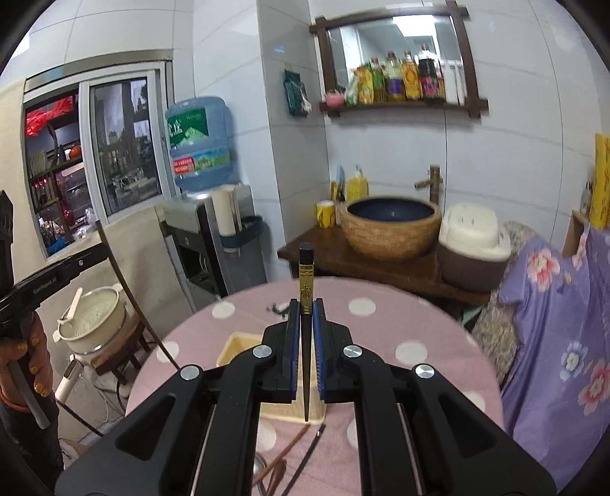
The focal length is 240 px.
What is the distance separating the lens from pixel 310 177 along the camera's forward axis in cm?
105.2

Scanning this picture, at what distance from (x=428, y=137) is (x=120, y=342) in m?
1.322

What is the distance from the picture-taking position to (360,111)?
941 millimetres

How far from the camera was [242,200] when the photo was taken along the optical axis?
95.5 centimetres

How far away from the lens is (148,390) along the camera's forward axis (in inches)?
14.06

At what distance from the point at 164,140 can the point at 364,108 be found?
94.5 centimetres

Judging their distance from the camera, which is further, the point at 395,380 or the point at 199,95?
the point at 199,95

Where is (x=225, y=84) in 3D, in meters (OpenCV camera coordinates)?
(-0.346, -0.700, 0.799)

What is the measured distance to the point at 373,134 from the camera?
95.8 cm

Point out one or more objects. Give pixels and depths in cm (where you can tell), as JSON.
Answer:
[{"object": "cream utensil holder", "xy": [238, 345]}, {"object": "purple floral cloth", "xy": [553, 324]}, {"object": "gold band", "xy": [306, 275]}, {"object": "stool", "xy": [119, 348], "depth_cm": 44.5}]

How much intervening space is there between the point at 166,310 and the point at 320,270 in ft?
2.738

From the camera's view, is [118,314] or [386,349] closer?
[386,349]

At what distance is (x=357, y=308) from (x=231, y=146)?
83.3 centimetres

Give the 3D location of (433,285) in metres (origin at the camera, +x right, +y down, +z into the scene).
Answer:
(0.373, 0.115, 0.607)

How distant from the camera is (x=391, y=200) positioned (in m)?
0.943

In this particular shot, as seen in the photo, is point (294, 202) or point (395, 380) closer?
point (395, 380)

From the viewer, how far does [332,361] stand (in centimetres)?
7.4

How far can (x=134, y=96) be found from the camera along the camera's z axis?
0.762 m
